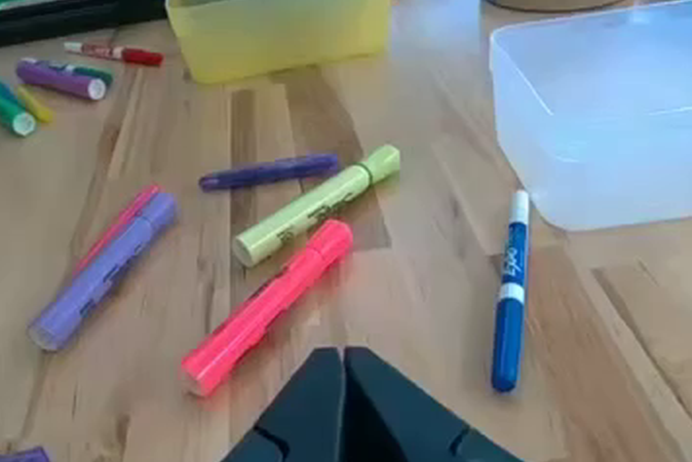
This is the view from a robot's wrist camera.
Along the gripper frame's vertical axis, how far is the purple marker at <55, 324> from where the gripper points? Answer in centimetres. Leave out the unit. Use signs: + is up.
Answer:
-8.0
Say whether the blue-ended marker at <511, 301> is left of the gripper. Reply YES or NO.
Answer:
NO
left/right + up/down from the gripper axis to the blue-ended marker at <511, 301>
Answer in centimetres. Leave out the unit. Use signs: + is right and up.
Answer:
(8.8, -5.8)
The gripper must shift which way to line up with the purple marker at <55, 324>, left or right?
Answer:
left
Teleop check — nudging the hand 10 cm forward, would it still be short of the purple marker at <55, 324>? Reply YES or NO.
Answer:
YES
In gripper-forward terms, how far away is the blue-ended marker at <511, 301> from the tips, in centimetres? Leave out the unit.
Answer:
15.9
